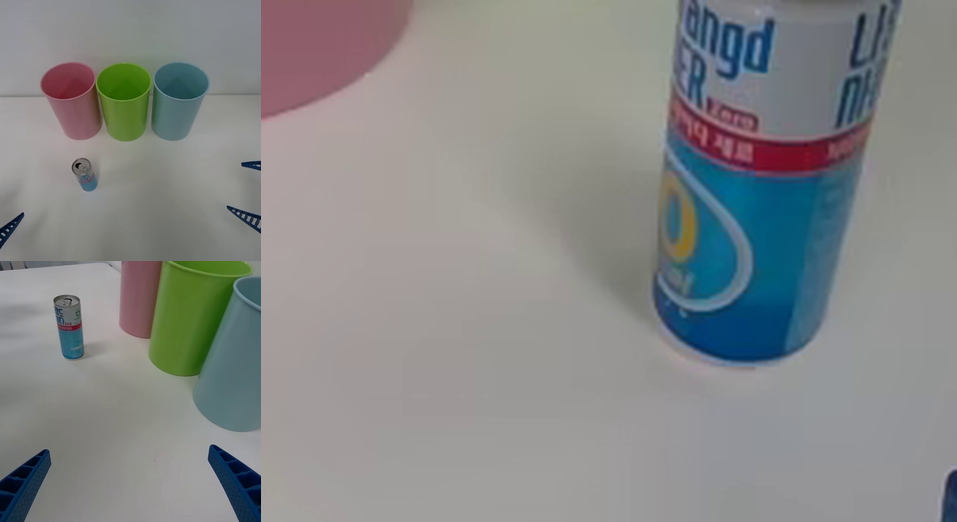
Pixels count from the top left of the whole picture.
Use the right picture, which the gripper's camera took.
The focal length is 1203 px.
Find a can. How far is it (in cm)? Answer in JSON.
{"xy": [775, 120], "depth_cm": 28.6}
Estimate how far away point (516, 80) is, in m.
0.452
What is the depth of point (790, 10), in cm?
26.7
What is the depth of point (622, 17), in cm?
48.1
